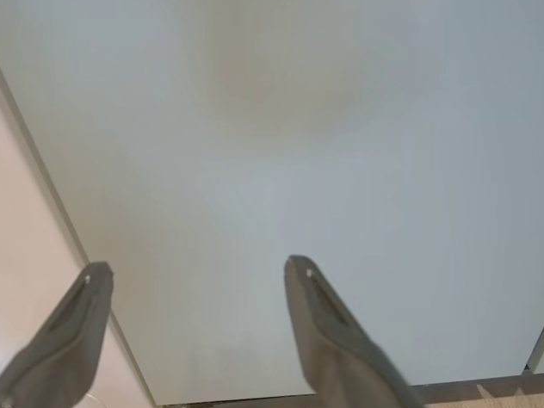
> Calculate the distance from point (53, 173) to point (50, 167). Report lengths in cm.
0.6 centimetres
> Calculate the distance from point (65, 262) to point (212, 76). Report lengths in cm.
20.8 centimetres
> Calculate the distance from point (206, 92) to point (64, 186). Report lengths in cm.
13.0 centimetres
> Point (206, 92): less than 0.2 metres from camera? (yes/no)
no
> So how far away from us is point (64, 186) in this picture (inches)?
11.7 inches
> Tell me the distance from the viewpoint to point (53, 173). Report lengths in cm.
28.9 centimetres
